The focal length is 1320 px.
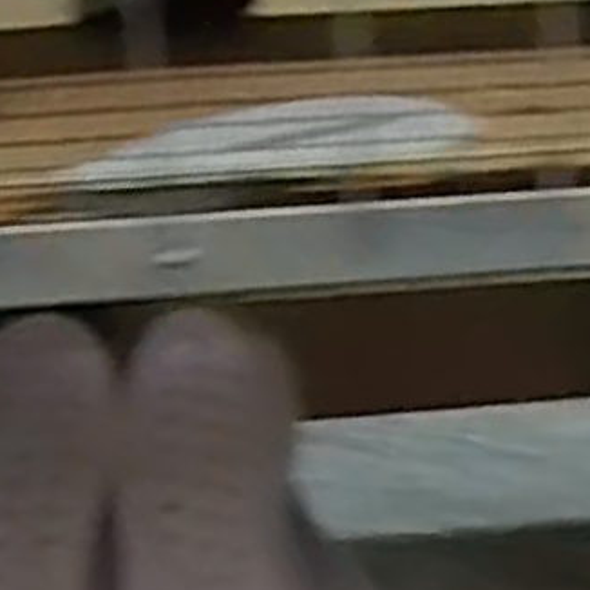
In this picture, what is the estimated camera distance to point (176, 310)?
759 millimetres

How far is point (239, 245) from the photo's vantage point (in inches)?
18.19

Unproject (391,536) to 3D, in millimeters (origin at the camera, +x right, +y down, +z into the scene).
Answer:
(76, 190, 1032)

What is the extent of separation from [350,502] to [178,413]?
32.4 cm

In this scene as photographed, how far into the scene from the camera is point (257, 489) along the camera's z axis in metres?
0.747

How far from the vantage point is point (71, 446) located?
0.737 metres

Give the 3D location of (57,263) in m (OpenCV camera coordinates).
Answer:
(-0.081, -0.011, 0.458)

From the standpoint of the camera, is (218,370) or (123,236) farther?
(218,370)

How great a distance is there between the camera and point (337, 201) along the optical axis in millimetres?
457

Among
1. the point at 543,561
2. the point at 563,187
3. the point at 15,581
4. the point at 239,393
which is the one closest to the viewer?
the point at 563,187

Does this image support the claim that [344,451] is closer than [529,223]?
No

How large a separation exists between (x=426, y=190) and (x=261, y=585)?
0.334m

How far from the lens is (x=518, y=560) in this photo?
1037 mm

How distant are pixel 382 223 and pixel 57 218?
0.112 m

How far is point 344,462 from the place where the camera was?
1.105 metres

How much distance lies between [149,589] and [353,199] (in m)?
0.334

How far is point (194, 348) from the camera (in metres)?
0.765

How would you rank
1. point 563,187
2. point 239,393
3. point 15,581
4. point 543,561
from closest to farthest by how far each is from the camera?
point 563,187 < point 15,581 < point 239,393 < point 543,561

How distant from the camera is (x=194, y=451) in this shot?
29.77 inches

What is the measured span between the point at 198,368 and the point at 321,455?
14.30 inches

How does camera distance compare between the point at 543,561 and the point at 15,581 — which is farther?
the point at 543,561

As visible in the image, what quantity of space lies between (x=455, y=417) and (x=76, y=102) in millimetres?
678

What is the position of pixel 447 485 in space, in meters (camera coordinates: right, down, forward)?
(0.125, 0.156, 1.074)
